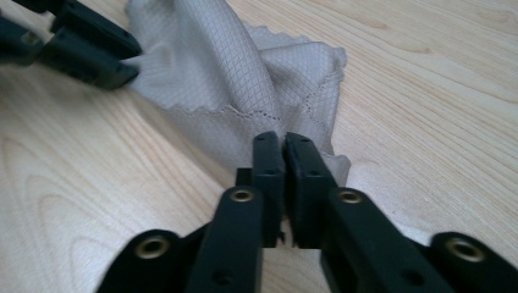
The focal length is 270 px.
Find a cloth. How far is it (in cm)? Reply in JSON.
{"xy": [240, 81], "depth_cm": 12.2}
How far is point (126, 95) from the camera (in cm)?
15.8
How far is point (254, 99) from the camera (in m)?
0.119
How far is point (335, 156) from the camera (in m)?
0.127
